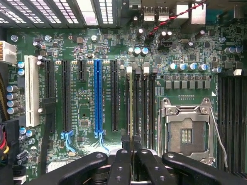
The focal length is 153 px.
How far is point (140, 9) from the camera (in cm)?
18.2
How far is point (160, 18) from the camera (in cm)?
18.3
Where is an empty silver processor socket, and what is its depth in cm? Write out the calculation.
Pixel: (186, 132)
Opposite edges: (164, 131), (213, 131)
Apparent size = 213 - 164 = 49 px
Actual size ≈ 6.8 cm
Distance from the camera = focal length * actual size / apparent size = 153 * 6.8 / 49 = 21.2 cm
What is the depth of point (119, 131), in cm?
20.0
